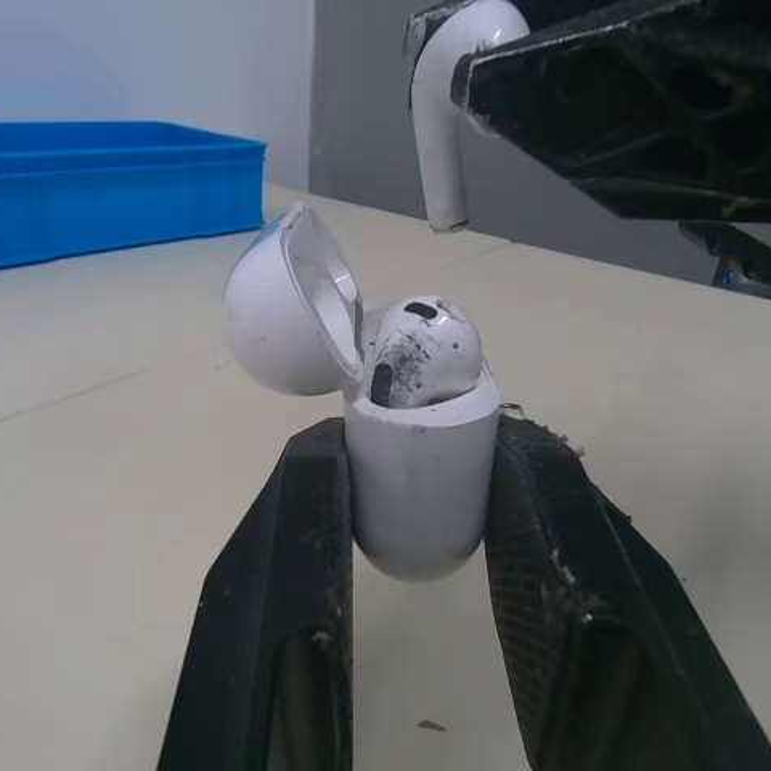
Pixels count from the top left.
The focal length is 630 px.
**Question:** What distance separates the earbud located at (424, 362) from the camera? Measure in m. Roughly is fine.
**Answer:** 0.08 meters from the camera.

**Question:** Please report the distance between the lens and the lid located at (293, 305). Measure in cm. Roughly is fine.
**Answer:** The depth is 7 centimeters.

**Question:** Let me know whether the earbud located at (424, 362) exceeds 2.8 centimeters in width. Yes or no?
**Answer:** no

